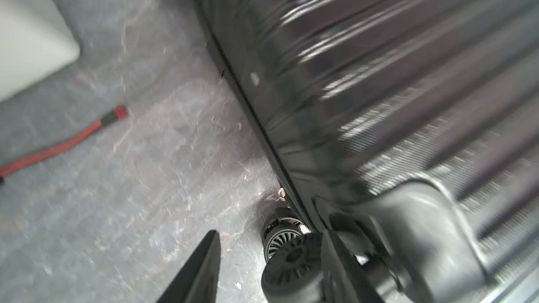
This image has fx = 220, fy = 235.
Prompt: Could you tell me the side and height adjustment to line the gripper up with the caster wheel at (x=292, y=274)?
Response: 1.3 centimetres right; 3.9 centimetres down

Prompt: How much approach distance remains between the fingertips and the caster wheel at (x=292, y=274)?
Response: 1.1 centimetres

